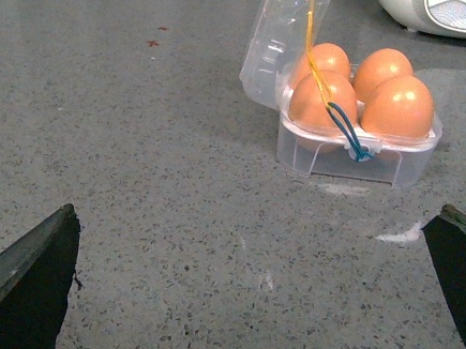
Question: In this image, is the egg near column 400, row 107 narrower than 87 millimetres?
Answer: Yes

